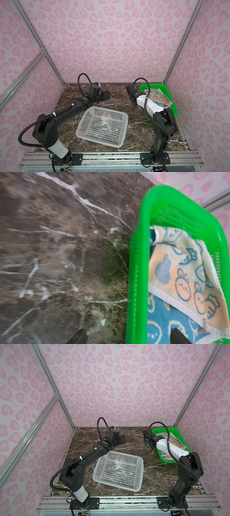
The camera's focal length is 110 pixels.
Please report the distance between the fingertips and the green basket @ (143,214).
about 5.4 inches
